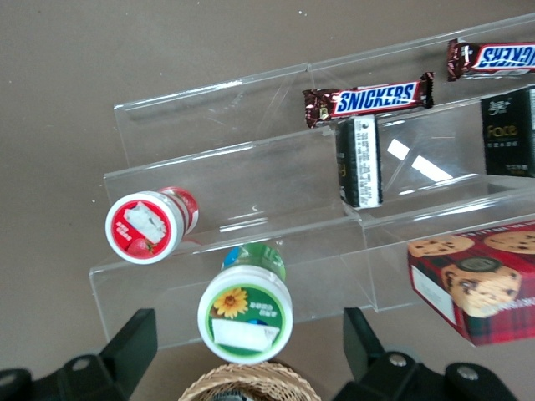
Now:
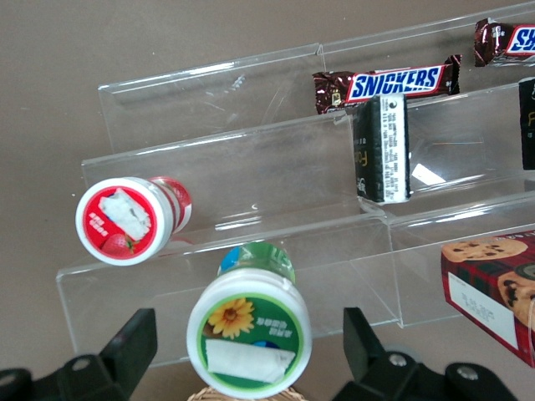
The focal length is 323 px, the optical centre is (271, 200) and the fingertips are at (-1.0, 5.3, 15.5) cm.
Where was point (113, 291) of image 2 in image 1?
[136, 285]
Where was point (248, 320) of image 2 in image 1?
[243, 304]
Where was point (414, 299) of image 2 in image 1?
[387, 288]
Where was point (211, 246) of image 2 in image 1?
[215, 246]
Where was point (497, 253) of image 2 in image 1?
[448, 249]
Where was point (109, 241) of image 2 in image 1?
[133, 244]
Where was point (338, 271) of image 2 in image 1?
[321, 265]
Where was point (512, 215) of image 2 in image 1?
[472, 215]
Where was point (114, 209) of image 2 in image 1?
[136, 218]
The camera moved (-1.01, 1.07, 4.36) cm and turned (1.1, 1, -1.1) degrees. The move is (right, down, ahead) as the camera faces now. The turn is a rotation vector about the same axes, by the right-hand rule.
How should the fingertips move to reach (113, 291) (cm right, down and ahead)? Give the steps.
Same point in image 1: (136, 285)
Lens distortion: small
With the camera's turn undone = (136, 285) rotated by (-1.1, -1, 1.1) degrees = (127, 290)
Shift in x = 127 - 113 = 14 px
Pixels from centre = 127 - 271 = -144 px
Depth = (focal length * move right - pixels from centre * move ahead) / shift = (323 * (-1.01) - (-144) * 4.36) / 14 = (-326.23 - (-627.84)) / 14 = 301.61 / 14 = 21.5 cm
Right of the camera = (x - centre x) * depth / focal length = (113 - 271) * 21.5 / 323 = -10.5 cm
Down from the camera = (y - centre y) * depth / focal length = (291 - 200) * 21.5 / 323 = 6.1 cm
From the fingertips = (right, down, depth) - fingertips = (-10.5, 6.1, 21.5) - (-1.0, 5.3, 15.5) = (-9.5, 0.8, 6.0) cm
Between the fingers? no
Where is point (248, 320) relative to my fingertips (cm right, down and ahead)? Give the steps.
Same point in image 1: (243, 304)
Lens distortion: small
With the camera's turn undone = (243, 304) rotated by (-1.1, -1, 1.1) degrees = (235, 310)
Shift in x = 235 - 248 = -13 px
Pixels from centre = 235 - 271 = -36 px
Depth = (focal length * move right - pixels from centre * move ahead) / shift = (323 * (-1.01) - (-36) * 4.36) / (-13) = (-326.23 - (-156.96)) / (-13) = -169.27 / (-13) = 13.0 cm
Right of the camera = (x - centre x) * depth / focal length = (248 - 271) * 13.0 / 323 = -0.9 cm
Down from the camera = (y - centre y) * depth / focal length = (320 - 200) * 13.0 / 323 = 4.8 cm
From the fingertips = (right, down, depth) - fingertips = (-0.9, 4.8, 13.0) - (-1.0, 5.3, 15.5) = (0.1, -0.5, -2.5) cm
Between the fingers? yes
